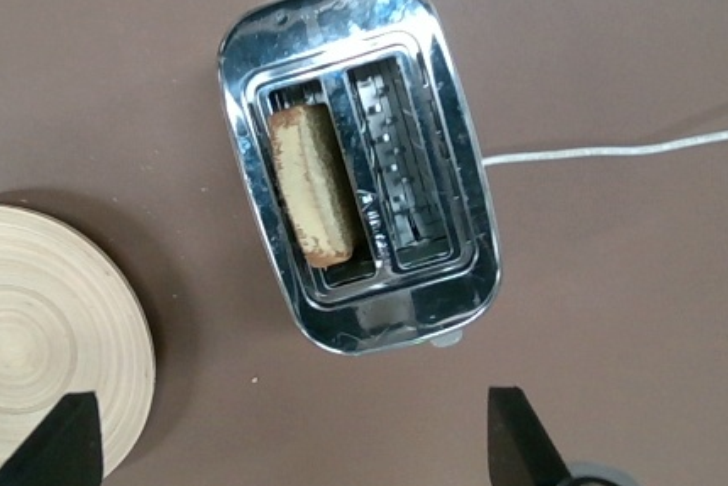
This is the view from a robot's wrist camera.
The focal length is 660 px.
Of the bread at pixel (310, 185) and the toaster at pixel (457, 202), the one the claw is nearest to is the bread.
